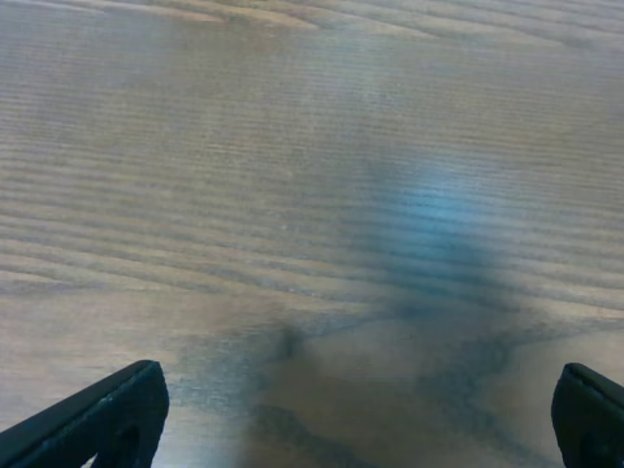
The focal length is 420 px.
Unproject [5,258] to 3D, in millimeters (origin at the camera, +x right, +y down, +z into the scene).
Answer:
(-137, 11, 203)

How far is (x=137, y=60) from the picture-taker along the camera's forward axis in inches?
10.23

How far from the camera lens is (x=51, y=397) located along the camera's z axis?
6.88 inches

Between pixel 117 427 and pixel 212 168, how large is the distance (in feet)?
0.514

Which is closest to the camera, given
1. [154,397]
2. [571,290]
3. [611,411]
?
[611,411]

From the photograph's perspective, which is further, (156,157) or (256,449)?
(156,157)

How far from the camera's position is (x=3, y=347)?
0.185 metres

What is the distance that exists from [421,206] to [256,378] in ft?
0.363

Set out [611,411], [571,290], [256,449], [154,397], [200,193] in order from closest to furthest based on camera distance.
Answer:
[611,411], [154,397], [256,449], [571,290], [200,193]

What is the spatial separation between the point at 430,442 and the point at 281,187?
133mm

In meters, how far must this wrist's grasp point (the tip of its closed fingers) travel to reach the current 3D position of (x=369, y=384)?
0.081

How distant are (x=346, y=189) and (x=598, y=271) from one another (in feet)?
0.419

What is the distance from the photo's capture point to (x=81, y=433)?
72 millimetres

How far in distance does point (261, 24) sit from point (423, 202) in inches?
6.28

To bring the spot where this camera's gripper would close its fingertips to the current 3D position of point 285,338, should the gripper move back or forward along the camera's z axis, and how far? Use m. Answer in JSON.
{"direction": "forward", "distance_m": 0.085}

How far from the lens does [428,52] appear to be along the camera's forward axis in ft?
0.840

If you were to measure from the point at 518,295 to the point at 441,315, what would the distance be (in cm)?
3.8

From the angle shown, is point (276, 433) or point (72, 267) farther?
point (72, 267)

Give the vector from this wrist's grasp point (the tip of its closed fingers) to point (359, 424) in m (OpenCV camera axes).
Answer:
(0.010, 0.040, 0.068)

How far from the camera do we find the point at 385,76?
0.813ft

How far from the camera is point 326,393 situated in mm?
169

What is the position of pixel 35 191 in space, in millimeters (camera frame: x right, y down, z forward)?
(-134, -21, 219)

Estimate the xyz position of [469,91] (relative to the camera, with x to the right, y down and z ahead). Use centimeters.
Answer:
(9.3, -8.4, 24.0)

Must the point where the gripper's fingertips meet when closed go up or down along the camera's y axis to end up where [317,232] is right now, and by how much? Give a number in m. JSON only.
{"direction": "up", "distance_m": 0.035}

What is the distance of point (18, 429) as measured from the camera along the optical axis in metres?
0.067

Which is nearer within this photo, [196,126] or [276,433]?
[276,433]

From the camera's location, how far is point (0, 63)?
26.1 cm
